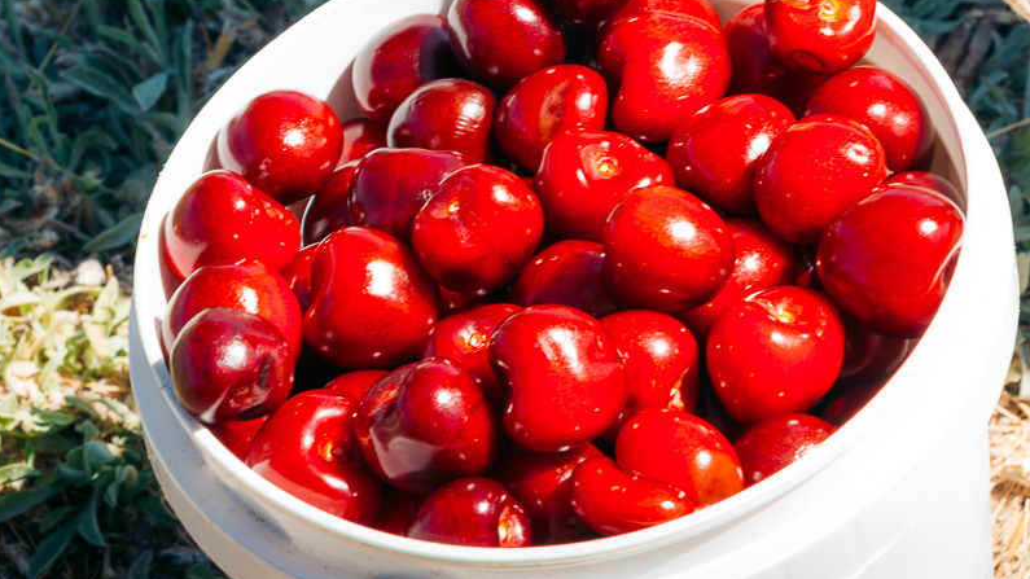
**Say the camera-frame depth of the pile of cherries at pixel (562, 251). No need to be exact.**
12 inches from the camera.

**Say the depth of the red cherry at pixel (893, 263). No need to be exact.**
11 inches from the camera.

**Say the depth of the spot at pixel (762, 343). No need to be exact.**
11 inches from the camera.

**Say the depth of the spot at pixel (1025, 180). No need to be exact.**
17 inches from the camera.

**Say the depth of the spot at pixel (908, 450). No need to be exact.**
11 inches from the camera.

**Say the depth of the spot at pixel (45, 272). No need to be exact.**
18 inches from the camera.

